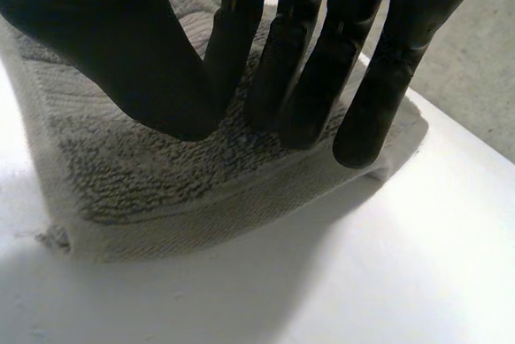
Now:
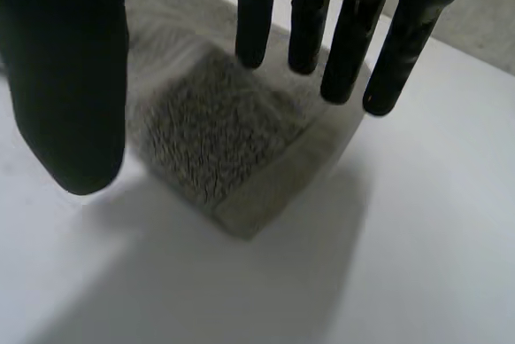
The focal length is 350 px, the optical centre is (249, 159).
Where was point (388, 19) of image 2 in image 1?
[451, 119]
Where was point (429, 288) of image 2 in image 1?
out of view
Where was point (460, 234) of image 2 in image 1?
out of view
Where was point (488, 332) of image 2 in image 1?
out of view
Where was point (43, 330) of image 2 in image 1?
out of view
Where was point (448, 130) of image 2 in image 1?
out of view
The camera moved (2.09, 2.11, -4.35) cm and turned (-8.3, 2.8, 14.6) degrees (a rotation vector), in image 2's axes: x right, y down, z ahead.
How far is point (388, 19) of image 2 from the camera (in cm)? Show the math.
Match in image 1: (451, 119)
Lens distortion: small
With the camera's turn undone = (451, 119) rotated by (8.3, -2.8, -14.6) degrees = (413, 20)
Disparity in x = 413 - 388 = 25 px
Pixels from centre = 413 - 249 = 164 px
Depth = (focal length * move right - pixels from centre * move ahead) / disparity = (350 * 2.09 - 164 * (-4.35)) / 25 = (731.5 - (-713.4)) / 25 = 1444.9 / 25 = 57.8 cm
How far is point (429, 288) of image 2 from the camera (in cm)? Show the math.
Match in image 1: out of view, so can't triangulate
Estimated depth ≈ 24.1 cm
